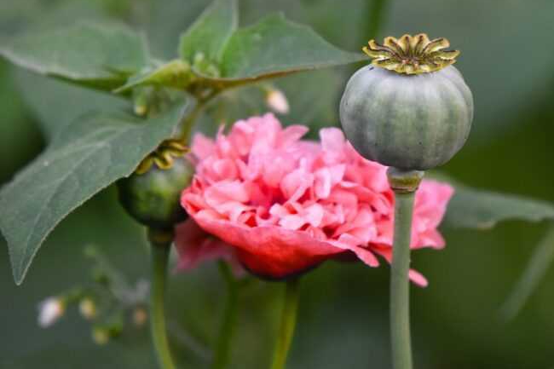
Question: Give the depth of the seed pod crown at pixel [412, 54] relative to the camera.
Answer: about 51.7 cm

Question: How far from the spot at pixel [372, 92] is the immature seed pod at pixel [407, 104]?
Answer: about 1.1 cm

Question: Checking: how far is the seed pod crown at pixel [412, 54] from the spot at pixel [325, 234]?
Answer: about 7.5 cm

Question: Find the real distance, not the image one, between the spot at pixel [443, 80] and the spot at pixel [182, 176].
Answer: about 11.2 cm

Question: Estimate how far from the lens the immature seed pod at pixel [407, 104] is.
Answer: about 50.4 cm

